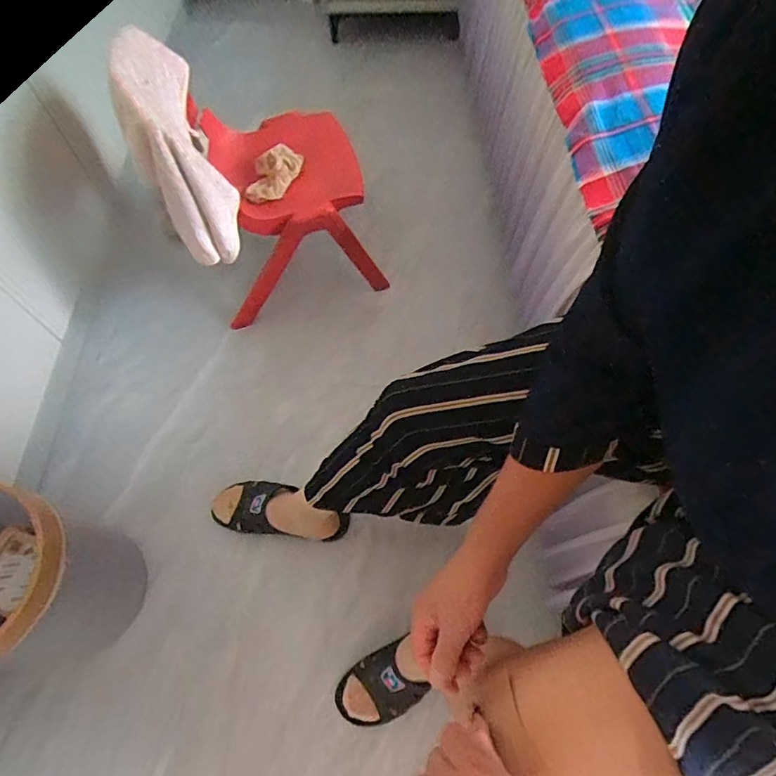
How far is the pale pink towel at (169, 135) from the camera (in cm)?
82.0
